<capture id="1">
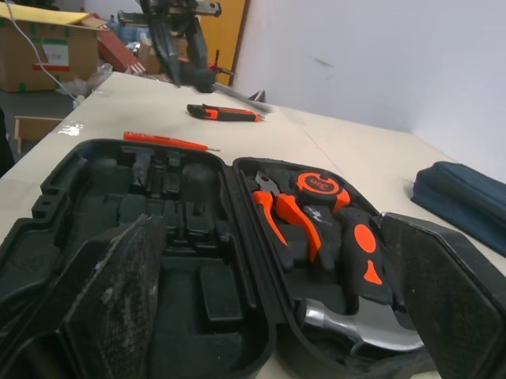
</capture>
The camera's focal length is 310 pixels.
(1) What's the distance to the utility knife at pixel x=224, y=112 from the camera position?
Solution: 0.539m
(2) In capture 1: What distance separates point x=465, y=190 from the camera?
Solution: 0.394m
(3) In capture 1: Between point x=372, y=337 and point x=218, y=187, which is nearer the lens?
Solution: Point x=372, y=337
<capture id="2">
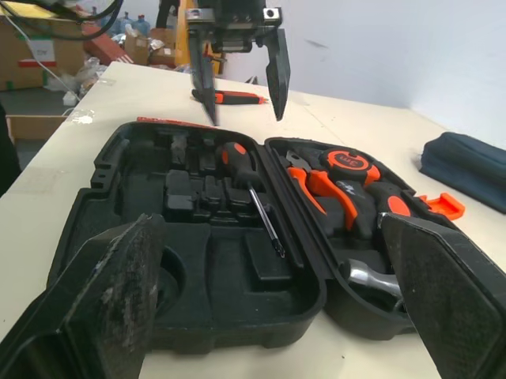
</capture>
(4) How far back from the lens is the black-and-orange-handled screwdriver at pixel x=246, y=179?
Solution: 0.263m
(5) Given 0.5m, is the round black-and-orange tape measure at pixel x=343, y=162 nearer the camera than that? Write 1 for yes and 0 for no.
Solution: 1
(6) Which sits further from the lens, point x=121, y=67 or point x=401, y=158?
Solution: Point x=121, y=67
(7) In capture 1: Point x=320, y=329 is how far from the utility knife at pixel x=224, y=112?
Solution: 0.427m
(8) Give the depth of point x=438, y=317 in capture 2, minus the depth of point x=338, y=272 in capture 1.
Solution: -0.163m
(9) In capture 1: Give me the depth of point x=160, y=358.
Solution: 0.153m
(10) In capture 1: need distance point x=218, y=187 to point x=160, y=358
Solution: 0.164m
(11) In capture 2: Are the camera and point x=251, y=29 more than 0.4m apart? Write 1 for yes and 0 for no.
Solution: 0
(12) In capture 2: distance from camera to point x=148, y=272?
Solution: 0.082m
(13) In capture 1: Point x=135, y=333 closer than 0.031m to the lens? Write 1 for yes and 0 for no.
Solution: 0
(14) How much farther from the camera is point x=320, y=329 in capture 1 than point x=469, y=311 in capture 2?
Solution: 0.122m
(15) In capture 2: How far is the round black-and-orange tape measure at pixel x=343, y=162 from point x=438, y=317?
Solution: 0.277m
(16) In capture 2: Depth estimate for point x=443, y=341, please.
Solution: 0.068m
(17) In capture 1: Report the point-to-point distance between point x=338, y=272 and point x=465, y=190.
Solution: 0.271m
